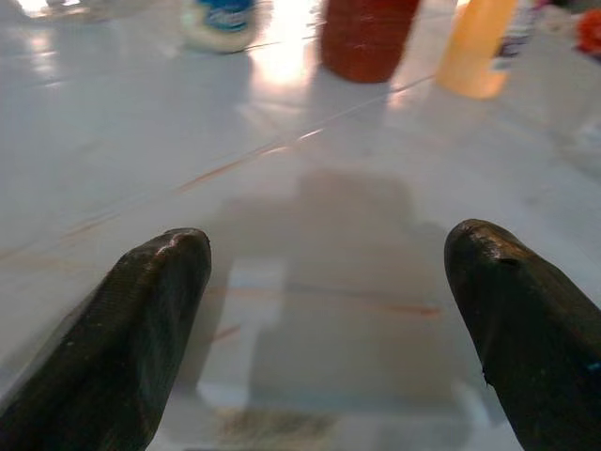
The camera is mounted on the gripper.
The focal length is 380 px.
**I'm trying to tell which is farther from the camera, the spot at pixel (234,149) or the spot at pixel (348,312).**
The spot at pixel (234,149)

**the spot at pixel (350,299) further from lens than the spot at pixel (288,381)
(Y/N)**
Y

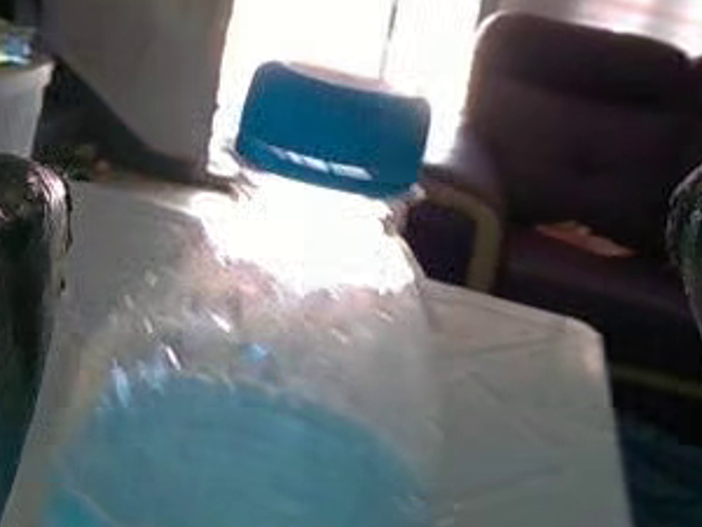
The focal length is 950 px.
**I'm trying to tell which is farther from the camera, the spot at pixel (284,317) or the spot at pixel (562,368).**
The spot at pixel (562,368)

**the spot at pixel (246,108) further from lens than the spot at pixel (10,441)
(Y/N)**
Y

